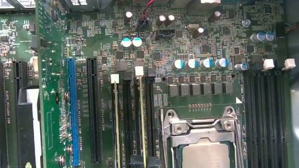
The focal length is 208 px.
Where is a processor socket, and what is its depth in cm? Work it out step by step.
Pixel: (202, 151)
Edge pixels: (182, 162), (229, 162)
Size in the image = 229 − 182 = 47 px
True size ≈ 4.4 cm
Distance from the camera = focal length × true size ÷ size in the image = 208 × 4.4 ÷ 47 = 19.5 cm
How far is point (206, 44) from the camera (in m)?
0.192
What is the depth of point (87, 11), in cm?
18.4
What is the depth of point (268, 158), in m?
0.194
